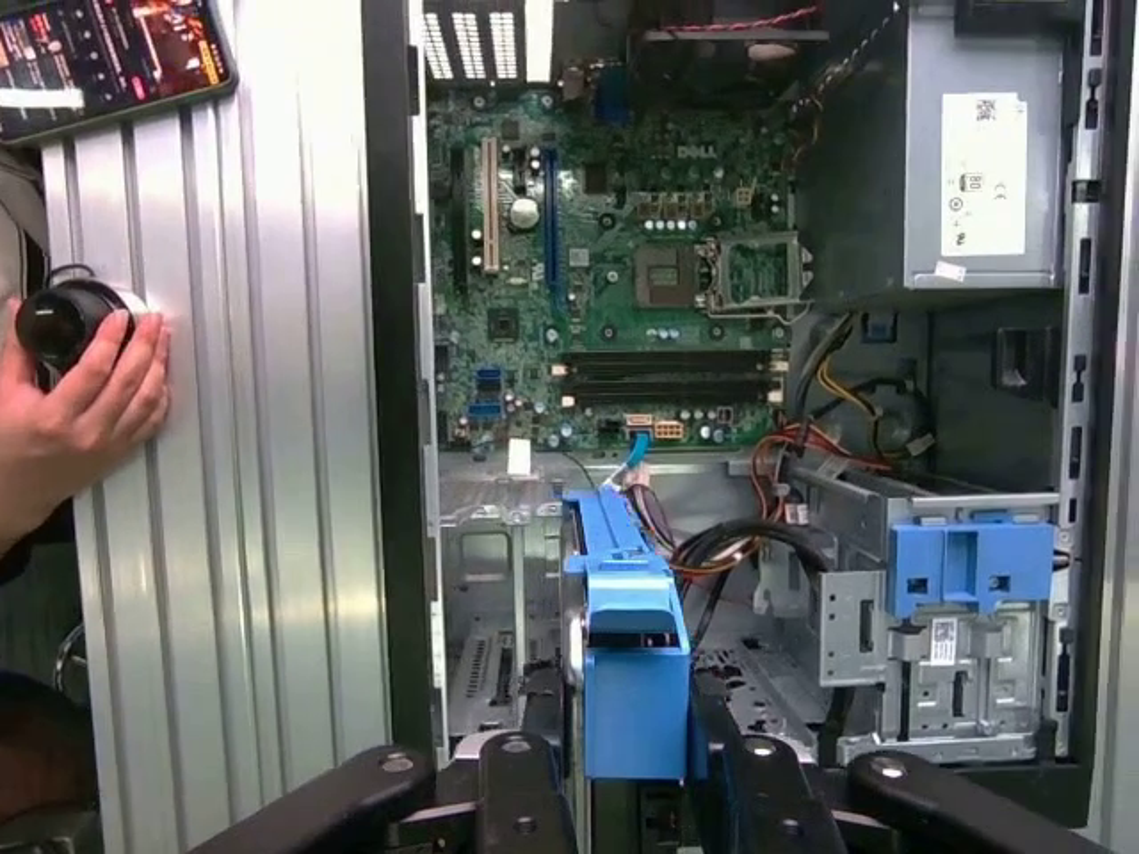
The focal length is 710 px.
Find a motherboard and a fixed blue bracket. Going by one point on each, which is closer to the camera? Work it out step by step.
Motherboard: at (618, 258), depth ~ 48.8 cm
Fixed blue bracket: at (638, 657), depth ~ 14.1 cm
Compare the depths: 14.1 < 48.8
Answer: fixed blue bracket
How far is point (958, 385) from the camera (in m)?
0.475
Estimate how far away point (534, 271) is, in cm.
48.7
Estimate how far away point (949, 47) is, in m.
0.341
